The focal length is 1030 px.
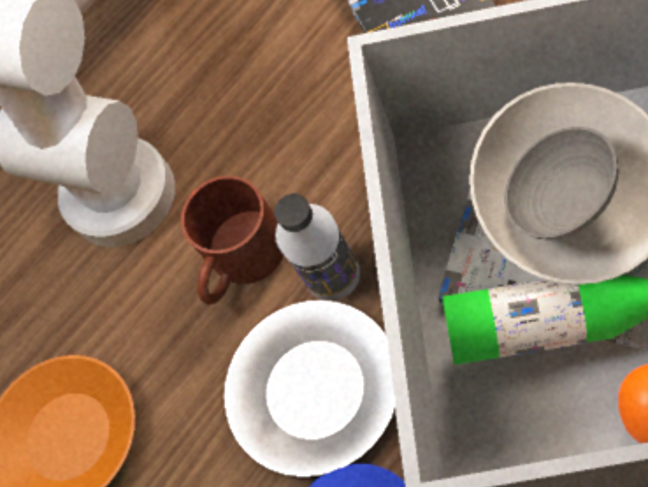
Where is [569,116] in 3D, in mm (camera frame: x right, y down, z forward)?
(222, -114, 910)

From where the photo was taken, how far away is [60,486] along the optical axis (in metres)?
0.976

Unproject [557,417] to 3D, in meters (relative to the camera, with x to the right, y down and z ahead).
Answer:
(0.204, 0.152, 0.894)

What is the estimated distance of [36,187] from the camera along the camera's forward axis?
112.2 centimetres

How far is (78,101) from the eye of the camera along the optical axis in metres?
0.925

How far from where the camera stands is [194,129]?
110.5cm

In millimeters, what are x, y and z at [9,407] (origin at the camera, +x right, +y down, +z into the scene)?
(-290, 151, 1009)

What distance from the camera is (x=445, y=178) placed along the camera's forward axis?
1.010m

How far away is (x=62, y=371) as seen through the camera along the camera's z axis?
3.321ft

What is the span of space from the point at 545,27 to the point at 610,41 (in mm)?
73

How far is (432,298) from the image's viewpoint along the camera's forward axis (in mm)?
965

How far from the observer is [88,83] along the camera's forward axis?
45.72 inches

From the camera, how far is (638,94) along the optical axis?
99.6 cm
